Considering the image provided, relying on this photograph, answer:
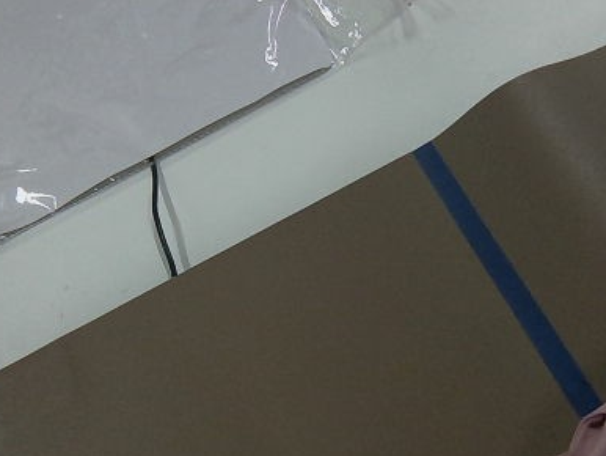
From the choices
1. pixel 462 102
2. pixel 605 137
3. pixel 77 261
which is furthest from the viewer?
pixel 77 261

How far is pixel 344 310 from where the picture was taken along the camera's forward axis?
1.045 feet

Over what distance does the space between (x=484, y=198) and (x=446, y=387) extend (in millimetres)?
87

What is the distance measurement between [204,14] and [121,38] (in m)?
0.070

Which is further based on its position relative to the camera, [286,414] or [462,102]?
[462,102]

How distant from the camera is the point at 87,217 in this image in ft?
1.738

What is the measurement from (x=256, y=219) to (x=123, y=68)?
0.187 m

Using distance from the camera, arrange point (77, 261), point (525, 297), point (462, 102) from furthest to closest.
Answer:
point (77, 261) → point (462, 102) → point (525, 297)

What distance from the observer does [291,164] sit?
496 mm

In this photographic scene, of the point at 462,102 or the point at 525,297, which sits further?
the point at 462,102

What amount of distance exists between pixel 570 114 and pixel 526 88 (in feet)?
0.079

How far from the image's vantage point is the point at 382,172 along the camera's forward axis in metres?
0.345

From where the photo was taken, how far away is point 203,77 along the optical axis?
1.821 feet

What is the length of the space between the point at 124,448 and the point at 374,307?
0.127 meters

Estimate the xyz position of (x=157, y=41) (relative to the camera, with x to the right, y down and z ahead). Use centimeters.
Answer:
(-11.1, -14.2, 58.6)

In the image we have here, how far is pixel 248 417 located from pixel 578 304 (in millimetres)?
145

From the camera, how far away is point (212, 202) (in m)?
0.501

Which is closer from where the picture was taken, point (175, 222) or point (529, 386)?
point (529, 386)

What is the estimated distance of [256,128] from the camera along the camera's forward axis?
52.0cm

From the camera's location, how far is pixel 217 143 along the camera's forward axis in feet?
1.722

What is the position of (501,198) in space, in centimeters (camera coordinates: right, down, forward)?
(8.7, -1.3, 31.9)

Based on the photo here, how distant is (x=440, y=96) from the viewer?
0.486 meters

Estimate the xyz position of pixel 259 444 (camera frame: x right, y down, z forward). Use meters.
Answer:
(-0.018, 0.091, 0.303)
